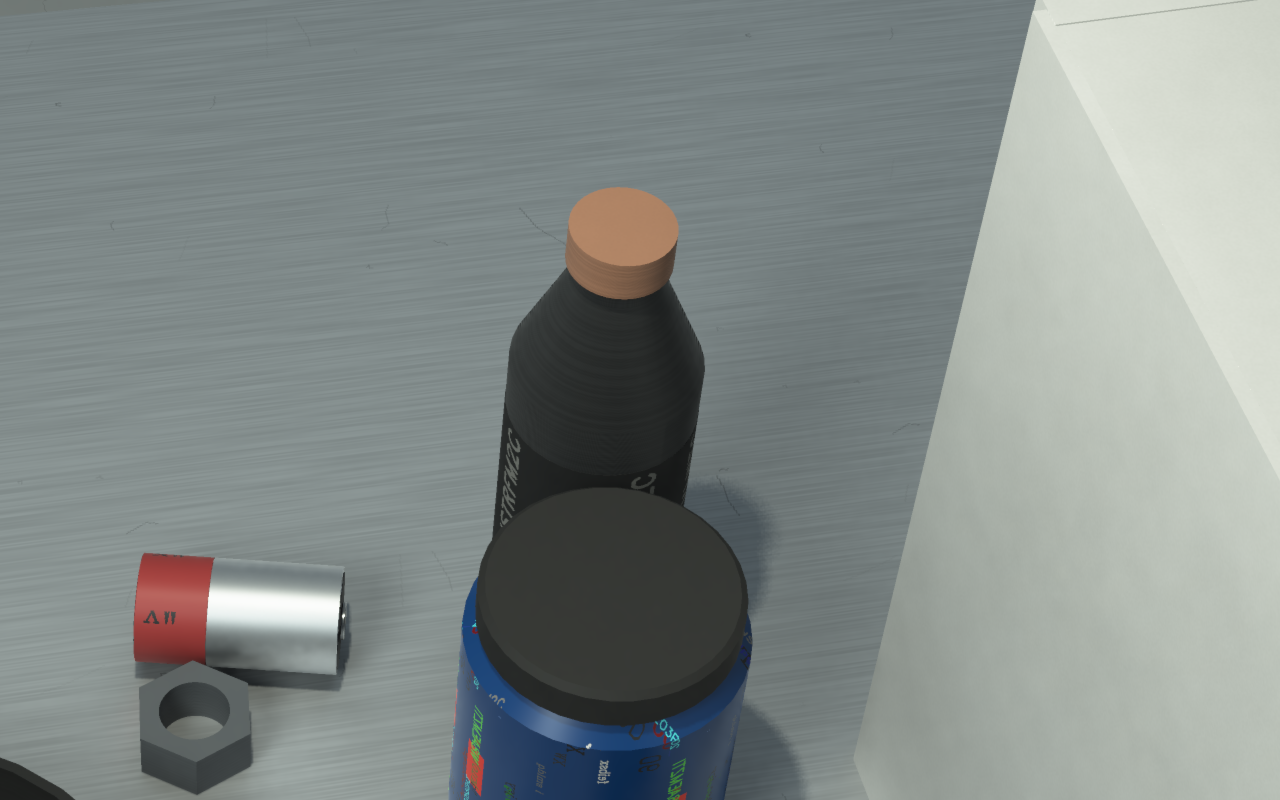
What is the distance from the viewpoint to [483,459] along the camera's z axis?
3.461 feet

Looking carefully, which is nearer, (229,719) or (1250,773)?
(1250,773)

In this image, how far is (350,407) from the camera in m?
1.065

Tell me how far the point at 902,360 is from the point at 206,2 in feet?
0.964

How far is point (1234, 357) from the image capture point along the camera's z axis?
2.278ft

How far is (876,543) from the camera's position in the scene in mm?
1046

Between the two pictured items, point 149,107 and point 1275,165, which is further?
point 149,107

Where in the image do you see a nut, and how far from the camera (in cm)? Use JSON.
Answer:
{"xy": [194, 699], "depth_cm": 97.1}

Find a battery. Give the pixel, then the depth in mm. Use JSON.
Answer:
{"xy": [239, 613], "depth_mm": 968}

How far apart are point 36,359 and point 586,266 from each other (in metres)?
0.265

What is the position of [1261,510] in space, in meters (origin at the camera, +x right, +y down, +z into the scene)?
(0.131, 0.023, 0.683)

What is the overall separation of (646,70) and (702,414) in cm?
16.7

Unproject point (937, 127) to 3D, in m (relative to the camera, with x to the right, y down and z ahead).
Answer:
(0.108, -0.099, 1.179)

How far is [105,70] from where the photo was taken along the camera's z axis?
1160 millimetres

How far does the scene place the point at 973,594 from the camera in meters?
0.863

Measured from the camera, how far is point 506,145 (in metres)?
1.153

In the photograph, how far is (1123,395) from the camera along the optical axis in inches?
29.32

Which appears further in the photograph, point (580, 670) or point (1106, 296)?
point (580, 670)

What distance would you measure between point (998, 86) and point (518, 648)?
0.410 m
